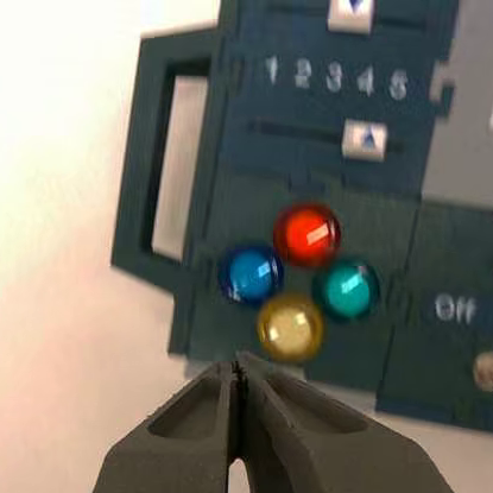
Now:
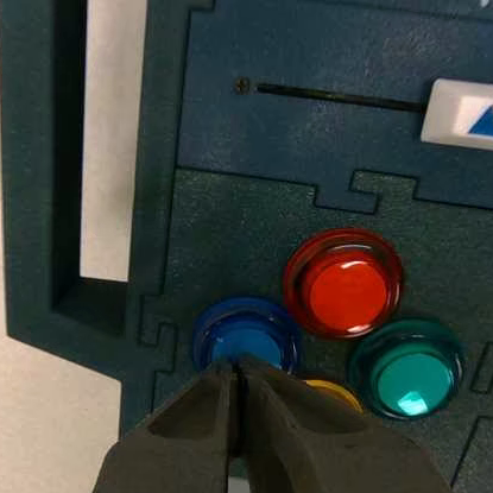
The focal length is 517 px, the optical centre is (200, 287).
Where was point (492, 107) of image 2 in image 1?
[373, 133]
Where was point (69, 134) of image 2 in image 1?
[160, 153]
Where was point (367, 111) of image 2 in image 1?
[315, 140]
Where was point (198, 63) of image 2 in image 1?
[231, 115]
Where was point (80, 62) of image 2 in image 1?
[169, 119]
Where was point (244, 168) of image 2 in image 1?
[252, 168]
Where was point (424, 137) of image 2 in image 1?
[344, 151]
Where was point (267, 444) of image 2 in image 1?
on the gripper
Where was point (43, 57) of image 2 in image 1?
[154, 111]
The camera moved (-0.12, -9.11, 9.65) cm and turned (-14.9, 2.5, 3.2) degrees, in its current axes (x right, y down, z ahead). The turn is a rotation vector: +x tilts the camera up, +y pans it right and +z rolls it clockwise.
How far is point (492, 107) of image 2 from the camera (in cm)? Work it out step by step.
In image 1: (373, 133)
Lens distortion: small
Corrected for the turn = (373, 133) rotated by (14.9, -2.5, -3.2) degrees = (354, -36)
Parallax in y = -36 − 107 = -143 px
Pixels from centre = -36 − 287 = -323 px
Depth = (focal length × move down − pixels from centre × move ahead) / parallax = (517 × (-9.11) − (-323) × 9.65) / (-143) = (-4709.87 − (-3116.95)) / (-143) = -1592.92 / (-143) = 11.1 cm
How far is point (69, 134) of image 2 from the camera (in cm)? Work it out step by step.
In image 1: (160, 153)
Lens distortion: small
Corrected for the turn = (160, 153) rotated by (14.9, -2.5, -3.2) degrees = (119, -2)
Parallax in y = -2 − 134 = -136 px
Pixels from centre = -2 − 287 = -289 px
Depth = (focal length × move down − pixels from centre × move ahead) / parallax = (517 × (-9.11) − (-289) × 9.65) / (-136) = (-4709.87 − (-2788.85)) / (-136) = -1921.02 / (-136) = 14.1 cm
